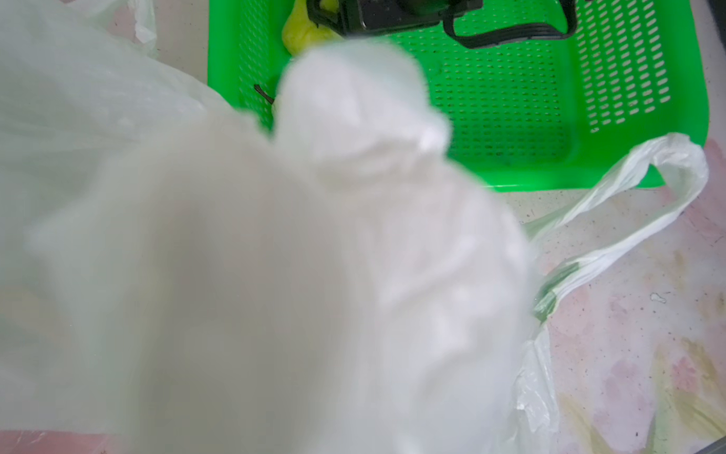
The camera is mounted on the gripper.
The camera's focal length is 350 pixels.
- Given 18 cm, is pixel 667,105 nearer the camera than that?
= no
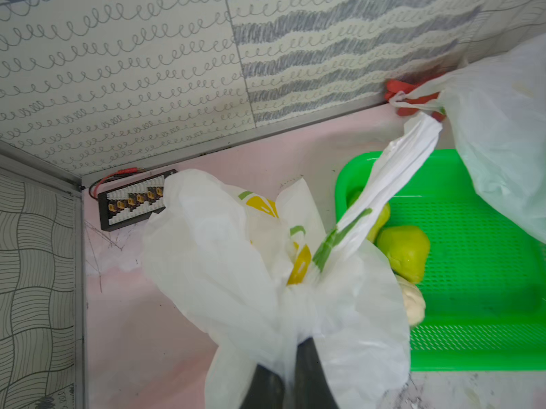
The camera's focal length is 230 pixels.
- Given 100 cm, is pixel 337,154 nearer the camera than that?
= yes
